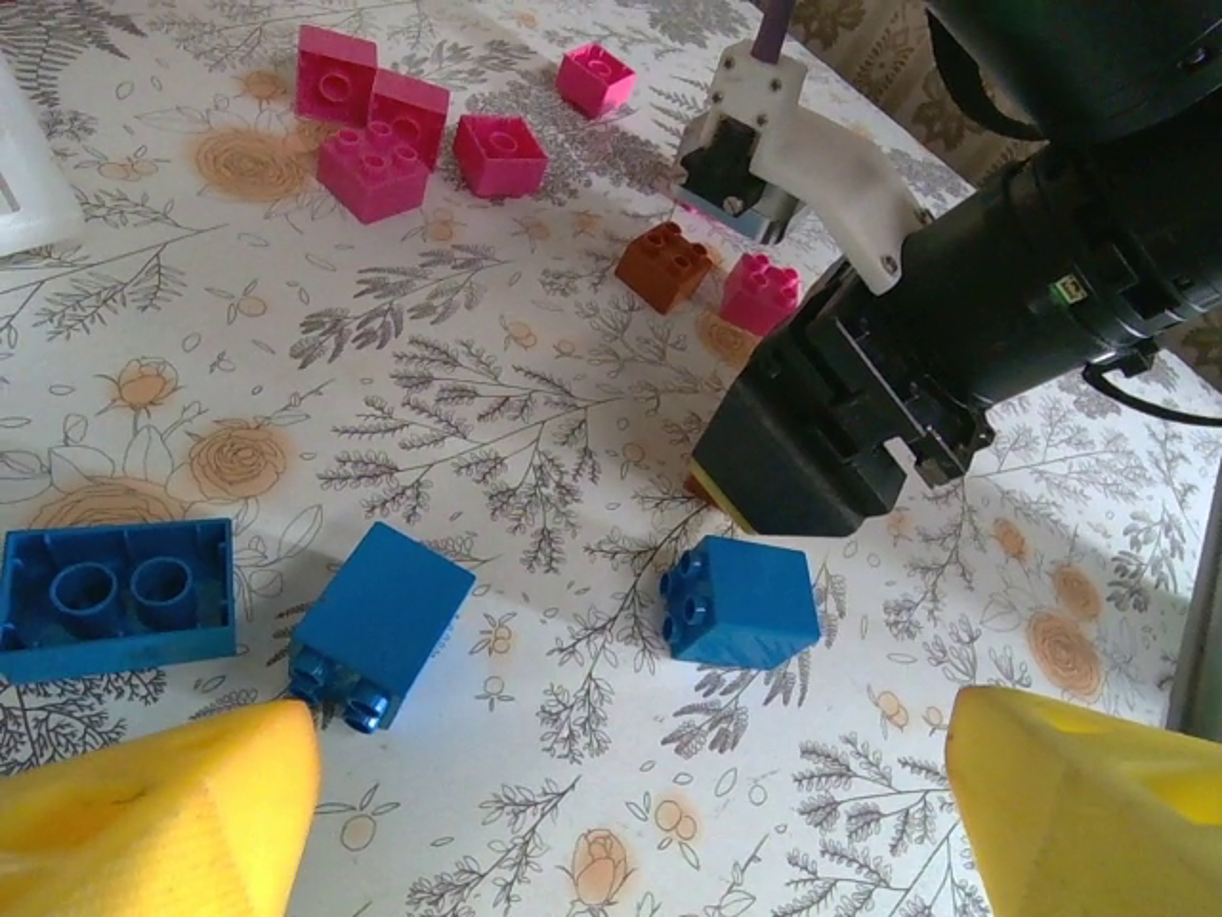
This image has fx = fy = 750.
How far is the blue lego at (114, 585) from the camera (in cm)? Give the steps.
Physical size ≈ 3.6 cm
Edges: (111, 525), (119, 672)
Apparent size = √((119 − 111)² + (672 − 525)²) = 147 px
Distance = focal length × physical size / apparent size = 750 × 3.6 / 147 = 18.4 cm
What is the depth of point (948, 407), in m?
0.21
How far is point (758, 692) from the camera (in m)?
0.25
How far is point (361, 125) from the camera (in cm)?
33.6
